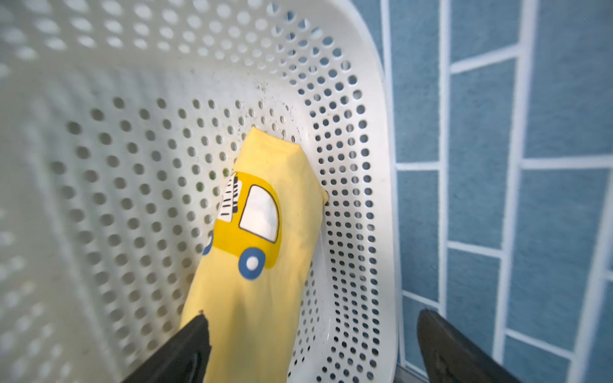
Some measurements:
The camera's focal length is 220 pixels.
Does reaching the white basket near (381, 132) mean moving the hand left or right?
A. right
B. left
A.

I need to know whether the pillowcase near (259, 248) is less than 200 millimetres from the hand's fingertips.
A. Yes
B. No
A.

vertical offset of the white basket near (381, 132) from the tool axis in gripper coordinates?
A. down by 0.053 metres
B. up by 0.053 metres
B.

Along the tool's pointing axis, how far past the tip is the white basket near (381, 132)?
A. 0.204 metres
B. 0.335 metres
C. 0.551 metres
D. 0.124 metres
D.

